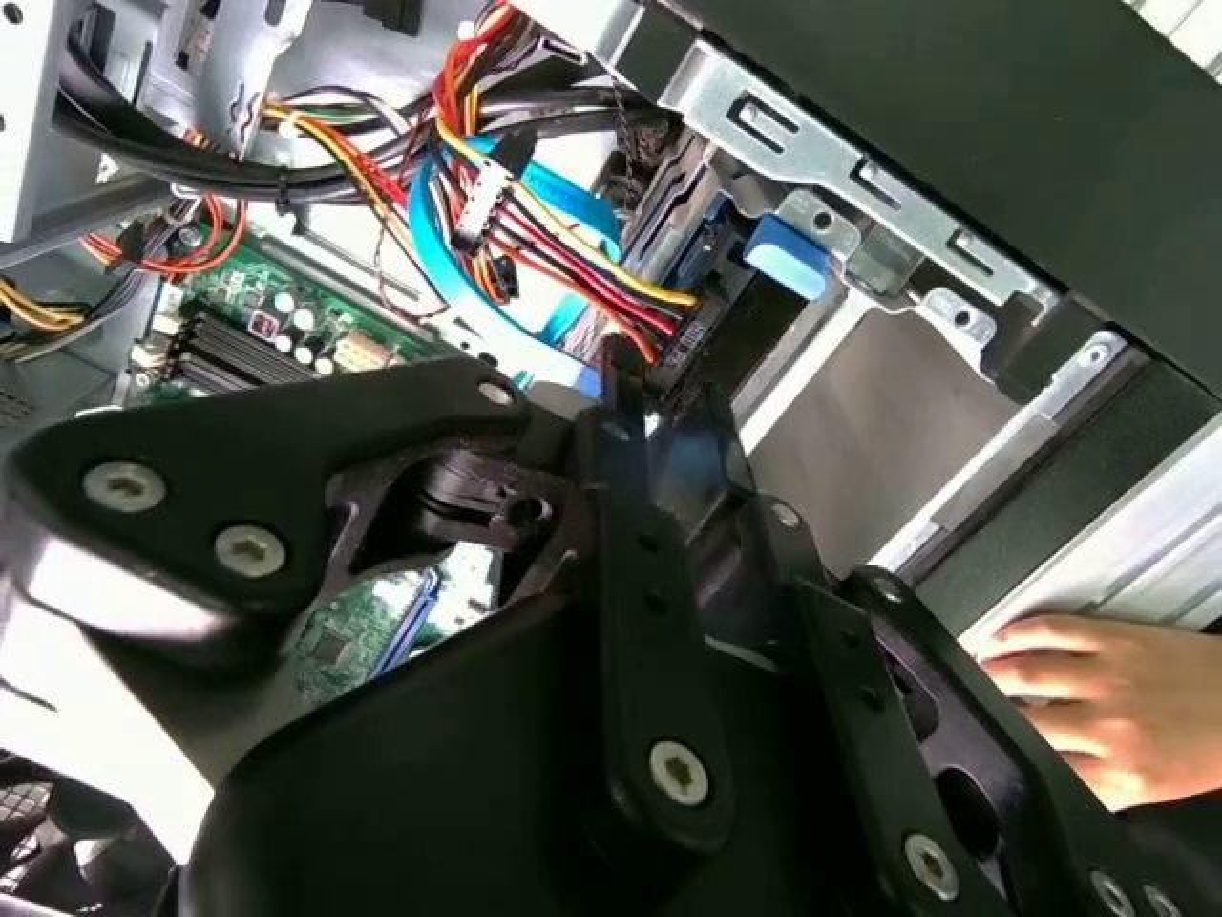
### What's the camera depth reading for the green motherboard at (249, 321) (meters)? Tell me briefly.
It's roughly 0.313 meters from the lens.

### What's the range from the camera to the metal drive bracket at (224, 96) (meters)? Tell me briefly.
About 0.232 meters.

